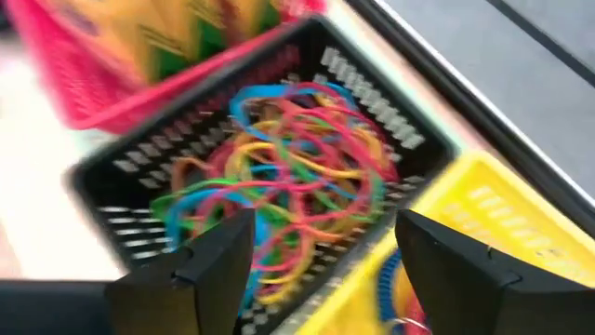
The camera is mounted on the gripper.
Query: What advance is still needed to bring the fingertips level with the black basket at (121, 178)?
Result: ~4.3 centimetres
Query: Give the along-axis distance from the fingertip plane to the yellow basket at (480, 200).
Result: ~5.1 centimetres
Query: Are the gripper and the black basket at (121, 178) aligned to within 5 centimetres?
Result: nope
